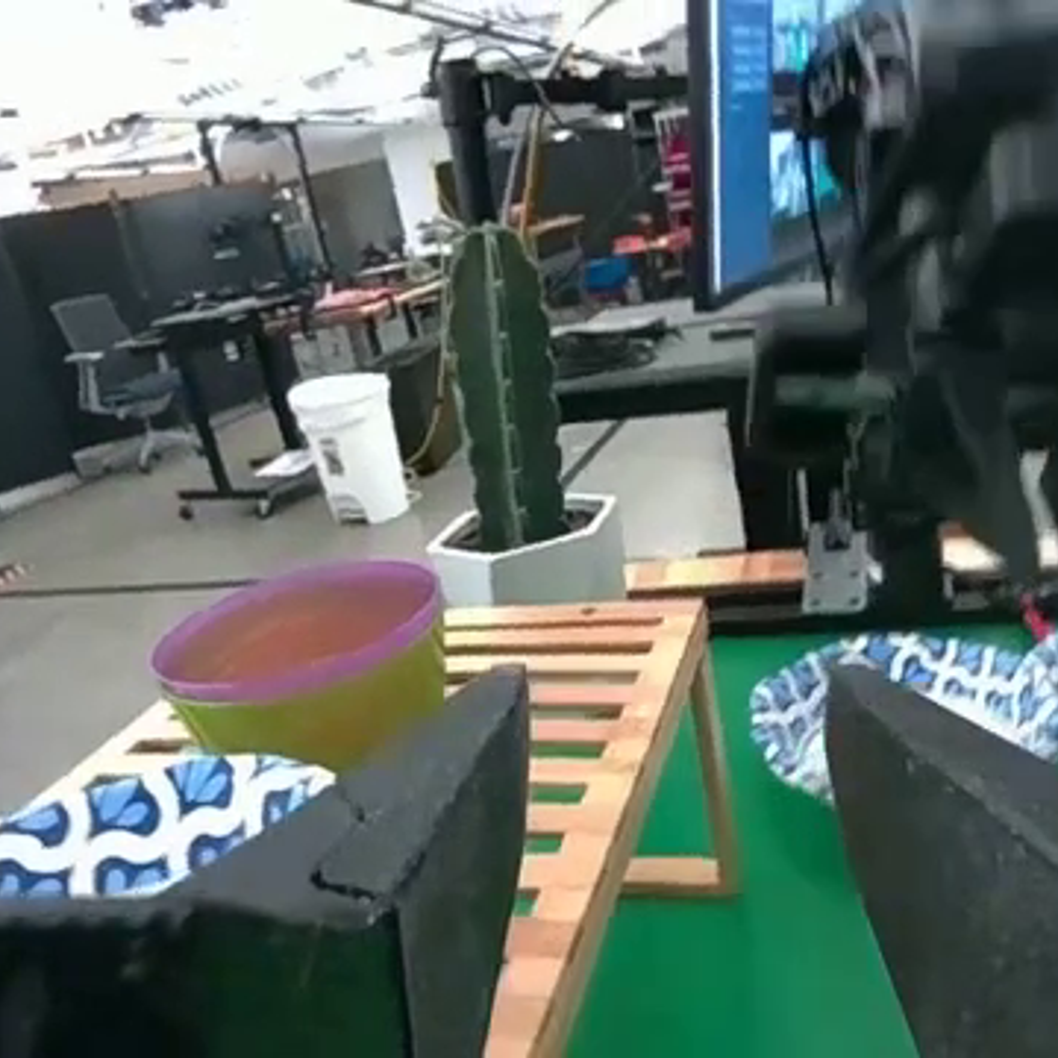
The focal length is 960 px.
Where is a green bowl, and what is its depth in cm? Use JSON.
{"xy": [321, 695], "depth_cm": 34.1}
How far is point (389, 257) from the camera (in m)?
5.389
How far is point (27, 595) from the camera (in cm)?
402.3
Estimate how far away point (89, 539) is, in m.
4.634
